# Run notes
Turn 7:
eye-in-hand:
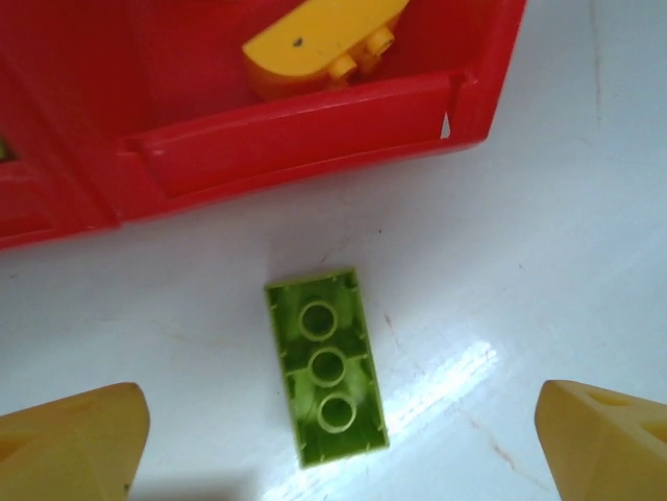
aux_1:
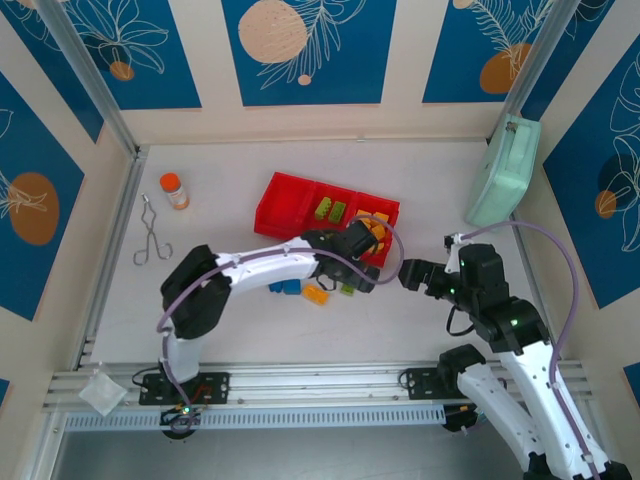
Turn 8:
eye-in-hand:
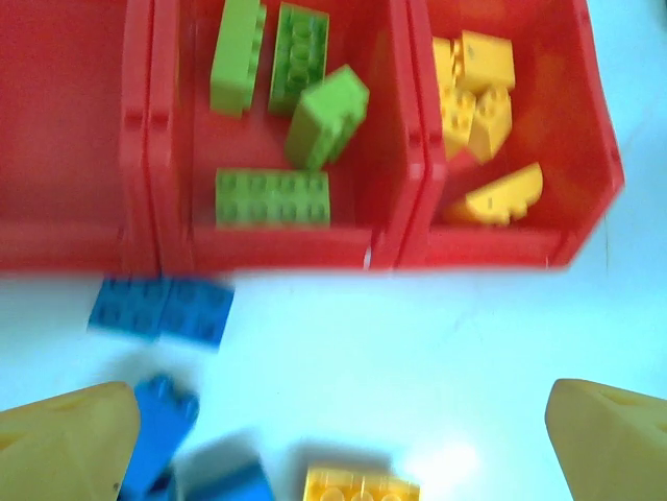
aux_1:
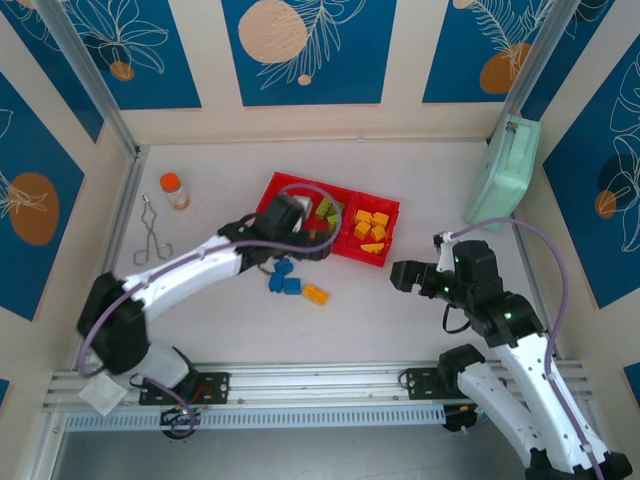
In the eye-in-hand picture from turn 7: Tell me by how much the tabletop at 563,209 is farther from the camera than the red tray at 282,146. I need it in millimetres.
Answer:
51
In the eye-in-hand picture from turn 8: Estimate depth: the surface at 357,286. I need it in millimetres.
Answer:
255
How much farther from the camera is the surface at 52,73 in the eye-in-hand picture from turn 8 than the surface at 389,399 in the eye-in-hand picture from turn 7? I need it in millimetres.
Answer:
67
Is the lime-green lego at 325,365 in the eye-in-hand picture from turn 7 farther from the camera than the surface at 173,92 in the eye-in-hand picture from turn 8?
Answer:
No.
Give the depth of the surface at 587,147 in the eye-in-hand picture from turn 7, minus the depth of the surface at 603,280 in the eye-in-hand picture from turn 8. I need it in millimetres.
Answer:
-132
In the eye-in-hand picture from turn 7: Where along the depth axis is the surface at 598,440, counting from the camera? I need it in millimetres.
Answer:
73
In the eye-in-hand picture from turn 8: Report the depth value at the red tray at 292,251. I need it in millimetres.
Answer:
209
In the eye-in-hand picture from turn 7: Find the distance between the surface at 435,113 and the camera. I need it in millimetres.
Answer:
126
